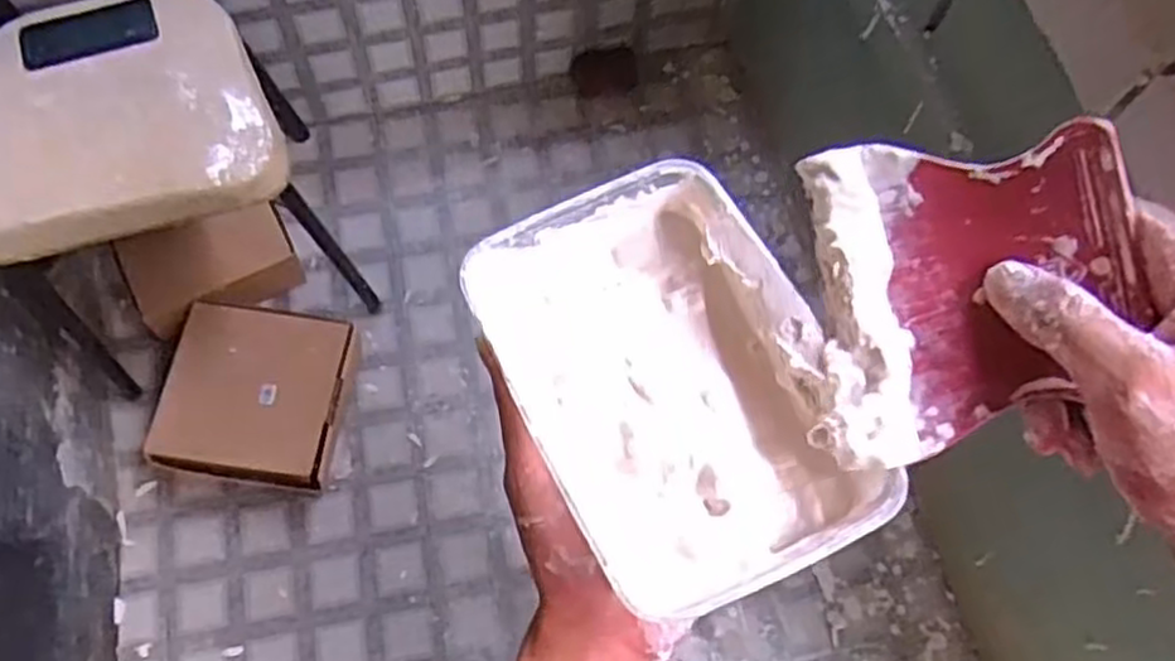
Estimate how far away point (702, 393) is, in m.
0.33
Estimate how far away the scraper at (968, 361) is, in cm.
31.4
